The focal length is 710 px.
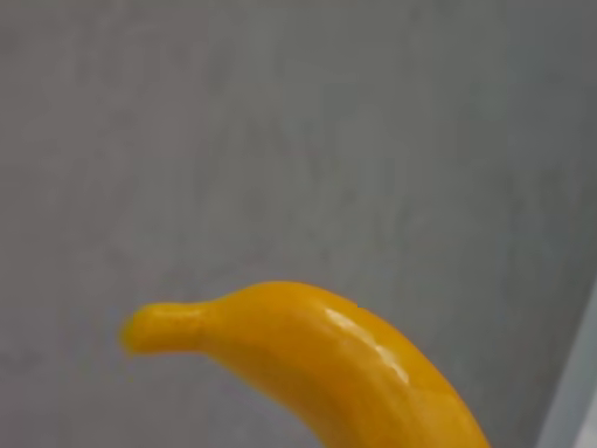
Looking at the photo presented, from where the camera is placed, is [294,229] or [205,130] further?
[294,229]

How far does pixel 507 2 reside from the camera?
28.56 inches

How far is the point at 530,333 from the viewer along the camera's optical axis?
0.85 m

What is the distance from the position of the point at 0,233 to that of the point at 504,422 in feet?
2.03

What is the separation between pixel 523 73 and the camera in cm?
75.6

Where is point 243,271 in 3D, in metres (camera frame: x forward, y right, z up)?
(0.630, -0.049, -0.043)

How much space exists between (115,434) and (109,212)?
0.625 feet

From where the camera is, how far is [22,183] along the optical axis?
1.712ft

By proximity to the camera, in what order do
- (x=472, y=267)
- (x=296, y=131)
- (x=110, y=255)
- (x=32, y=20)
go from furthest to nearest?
(x=472, y=267), (x=296, y=131), (x=110, y=255), (x=32, y=20)

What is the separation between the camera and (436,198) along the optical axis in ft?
2.39

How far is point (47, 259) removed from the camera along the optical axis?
0.54m

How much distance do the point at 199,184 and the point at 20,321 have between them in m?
0.17

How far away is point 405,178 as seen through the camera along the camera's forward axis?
0.70 meters

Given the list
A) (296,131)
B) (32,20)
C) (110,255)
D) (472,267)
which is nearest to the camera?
(32,20)

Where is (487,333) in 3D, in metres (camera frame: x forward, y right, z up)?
(0.813, 0.212, -0.124)

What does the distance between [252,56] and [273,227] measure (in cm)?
15.1

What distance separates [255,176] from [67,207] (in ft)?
0.53

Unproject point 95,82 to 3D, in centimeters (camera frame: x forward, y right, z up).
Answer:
(53.4, -15.3, 10.7)

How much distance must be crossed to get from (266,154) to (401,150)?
0.484 feet

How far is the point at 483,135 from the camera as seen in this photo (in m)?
0.74

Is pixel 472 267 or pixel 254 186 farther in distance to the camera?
pixel 472 267

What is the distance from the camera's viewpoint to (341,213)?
2.206 ft

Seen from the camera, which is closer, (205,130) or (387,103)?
(205,130)
